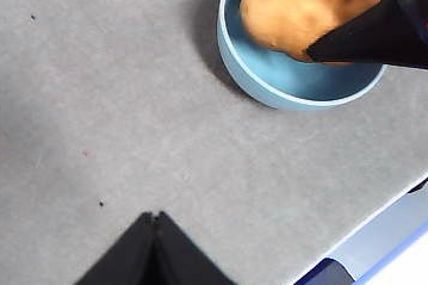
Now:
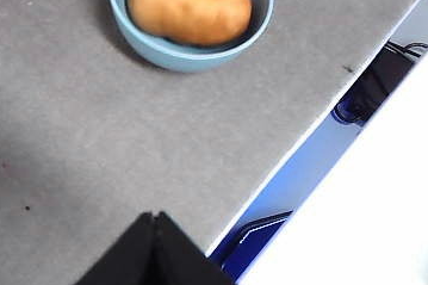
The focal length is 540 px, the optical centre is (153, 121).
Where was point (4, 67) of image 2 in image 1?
[104, 51]
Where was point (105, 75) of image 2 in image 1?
[204, 85]
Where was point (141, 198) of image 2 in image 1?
[218, 222]
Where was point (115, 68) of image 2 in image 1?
[215, 80]
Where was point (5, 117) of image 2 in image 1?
[96, 103]
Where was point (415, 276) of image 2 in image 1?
out of view
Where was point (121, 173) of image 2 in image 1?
[202, 191]
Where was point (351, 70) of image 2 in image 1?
out of view
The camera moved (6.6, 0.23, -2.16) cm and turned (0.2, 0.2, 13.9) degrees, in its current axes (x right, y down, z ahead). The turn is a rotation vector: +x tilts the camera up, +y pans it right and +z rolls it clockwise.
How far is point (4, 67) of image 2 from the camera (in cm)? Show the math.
In image 1: (104, 51)
Lens distortion: small
Corrected for the turn = (104, 51) rotated by (-0.2, -0.2, -13.9) degrees = (87, 67)
Disparity in x = 87 − 4 = 83 px
Pixels from centre = 87 − 153 = -66 px
Depth = (focal length × move right − pixels from centre × move ahead) / disparity = (540 × 6.6 − (-66) × (-2.16)) / 83 = (3564 − 142.56) / 83 = 3421.44 / 83 = 41.2 cm
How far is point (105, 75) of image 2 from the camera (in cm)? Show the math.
In image 1: (204, 85)
Lens distortion: small
Corrected for the turn = (204, 85) rotated by (-0.2, -0.2, -13.9) degrees = (192, 76)
Disparity in x = 192 − 105 = 87 px
Pixels from centre = 192 − 153 = 39 px
Depth = (focal length × move right − pixels from centre × move ahead) / disparity = (540 × 6.6 − 39 × (-2.16)) / 87 = (3564 − (-84.24)) / 87 = 3648.24 / 87 = 41.9 cm
